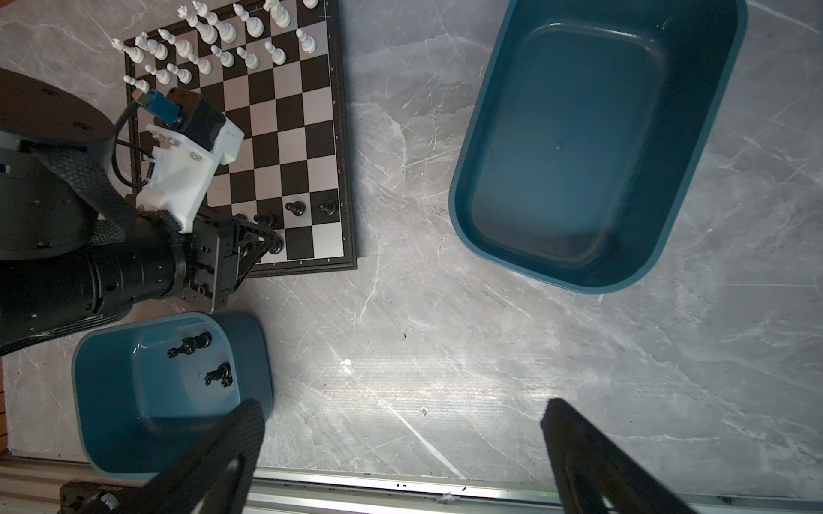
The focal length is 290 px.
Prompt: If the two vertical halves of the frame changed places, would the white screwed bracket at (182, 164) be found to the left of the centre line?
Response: No.

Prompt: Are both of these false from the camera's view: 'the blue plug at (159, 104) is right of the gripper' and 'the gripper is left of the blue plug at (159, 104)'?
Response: Yes.

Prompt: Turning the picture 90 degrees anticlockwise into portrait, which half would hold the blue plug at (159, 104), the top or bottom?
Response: Bottom.

